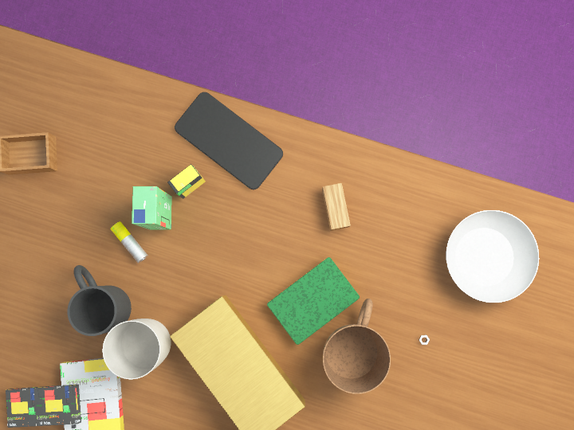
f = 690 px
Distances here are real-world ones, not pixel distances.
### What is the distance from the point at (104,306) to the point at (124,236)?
108 millimetres

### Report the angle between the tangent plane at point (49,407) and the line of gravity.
77 deg

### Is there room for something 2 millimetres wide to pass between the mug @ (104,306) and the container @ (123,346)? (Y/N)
Y

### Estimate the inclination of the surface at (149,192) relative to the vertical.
90 deg

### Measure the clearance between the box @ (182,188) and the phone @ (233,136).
26 millimetres

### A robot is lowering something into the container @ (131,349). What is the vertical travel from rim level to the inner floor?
89 millimetres

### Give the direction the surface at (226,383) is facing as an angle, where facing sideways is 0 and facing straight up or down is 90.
90 deg

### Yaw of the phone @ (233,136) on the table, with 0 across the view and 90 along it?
38 deg

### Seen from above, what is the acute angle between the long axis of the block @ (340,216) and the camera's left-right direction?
79 deg

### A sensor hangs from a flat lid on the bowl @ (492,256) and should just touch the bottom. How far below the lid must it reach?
42 millimetres

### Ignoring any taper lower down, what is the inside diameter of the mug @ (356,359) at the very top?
87 millimetres

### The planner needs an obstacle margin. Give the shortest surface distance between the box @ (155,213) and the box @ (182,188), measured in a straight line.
11 millimetres

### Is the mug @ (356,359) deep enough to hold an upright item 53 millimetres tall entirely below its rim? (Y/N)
Y

